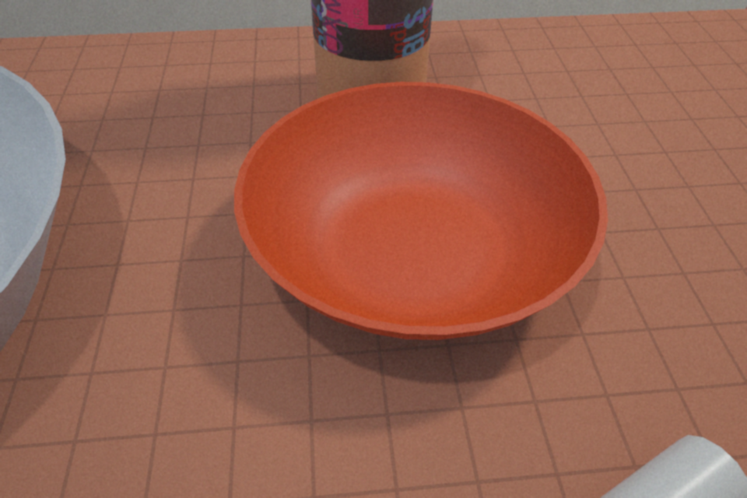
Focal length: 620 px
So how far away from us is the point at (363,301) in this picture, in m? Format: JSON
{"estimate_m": 0.24}
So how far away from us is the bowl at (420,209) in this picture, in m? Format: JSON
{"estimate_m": 0.28}
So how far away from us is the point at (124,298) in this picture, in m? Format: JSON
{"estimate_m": 0.25}
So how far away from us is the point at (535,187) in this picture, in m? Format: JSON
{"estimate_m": 0.27}
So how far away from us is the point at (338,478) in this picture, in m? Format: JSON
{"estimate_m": 0.20}
